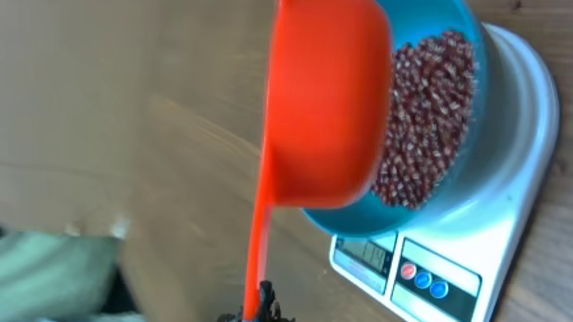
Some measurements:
The photo places the spot at (58, 84) at a depth of 849 millimeters.
The depth gap between the spot at (555, 84) and the farther spot at (175, 150) is 529 millimeters.
Comparing how far the spot at (193, 57) and the spot at (397, 191) are from the camera, the farther is the spot at (193, 57).
From where the picture was taken, the spot at (360, 292) is about 385 millimeters away.
The camera is separated from the spot at (312, 250) by 447 millimeters.
The Euclidean distance from the spot at (360, 292) to the spot at (58, 84) measures 756 millimeters.
The distance of the spot at (193, 57) from the spot at (175, 150) is about 179 millimeters.
